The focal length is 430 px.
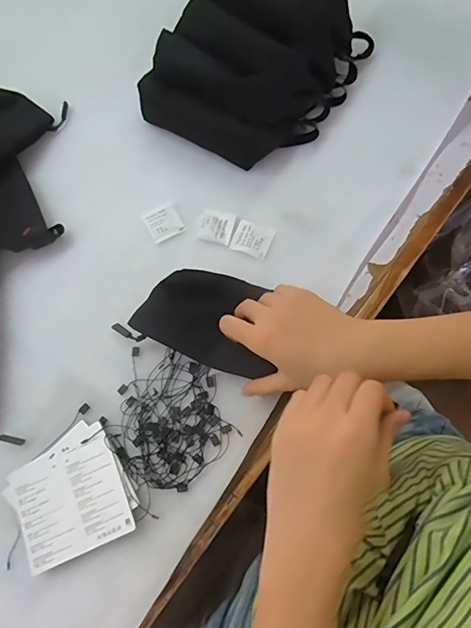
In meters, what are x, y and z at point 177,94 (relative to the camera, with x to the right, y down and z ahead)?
(-0.068, -0.256, 0.507)

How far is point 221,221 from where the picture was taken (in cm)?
49.9

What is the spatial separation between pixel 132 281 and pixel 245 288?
0.130 meters

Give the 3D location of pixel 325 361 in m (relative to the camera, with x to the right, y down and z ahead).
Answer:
(0.073, 0.039, 0.350)

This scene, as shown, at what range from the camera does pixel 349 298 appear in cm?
47.1

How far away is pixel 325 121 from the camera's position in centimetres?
53.3

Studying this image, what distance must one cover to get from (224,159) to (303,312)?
25.1 cm

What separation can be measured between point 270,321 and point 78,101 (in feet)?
1.360

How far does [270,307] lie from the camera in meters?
0.384

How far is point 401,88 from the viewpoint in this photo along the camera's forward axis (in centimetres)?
54.2

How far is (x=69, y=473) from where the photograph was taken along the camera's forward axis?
411mm

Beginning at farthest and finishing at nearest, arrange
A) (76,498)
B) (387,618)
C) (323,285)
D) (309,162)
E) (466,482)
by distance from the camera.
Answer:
(309,162), (323,285), (76,498), (466,482), (387,618)

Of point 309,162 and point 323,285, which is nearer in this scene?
point 323,285

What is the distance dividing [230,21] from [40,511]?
1.832 feet

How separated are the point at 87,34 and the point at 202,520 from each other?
64.9cm

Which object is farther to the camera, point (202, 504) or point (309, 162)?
point (309, 162)

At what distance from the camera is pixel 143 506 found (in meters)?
0.404

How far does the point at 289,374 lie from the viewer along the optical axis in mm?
368

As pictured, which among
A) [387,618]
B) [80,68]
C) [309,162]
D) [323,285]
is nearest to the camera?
[387,618]

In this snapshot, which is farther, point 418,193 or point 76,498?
point 418,193

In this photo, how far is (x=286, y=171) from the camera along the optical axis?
51.8 cm

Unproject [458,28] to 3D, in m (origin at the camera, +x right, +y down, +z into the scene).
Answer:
(0.290, -0.370, 0.566)

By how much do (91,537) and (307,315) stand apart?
11.15 inches
